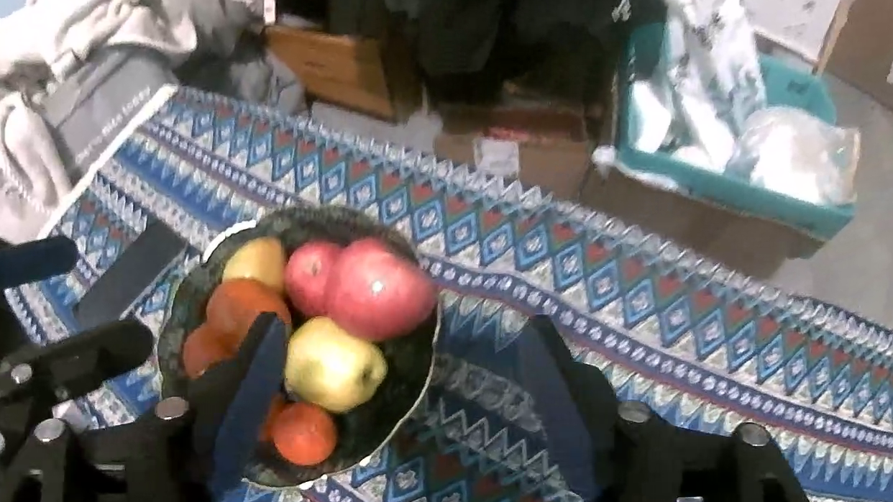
Query: Cropping slivers off the image's lower edge, which object is lost sooner, the red apple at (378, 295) or the small orange at (303, 429)?
Result: the small orange
Query: If y counts upward from the bottom of the image, does max(y of the red apple, y of the small orange at (303, 429)) equal the y of the red apple?
Result: yes
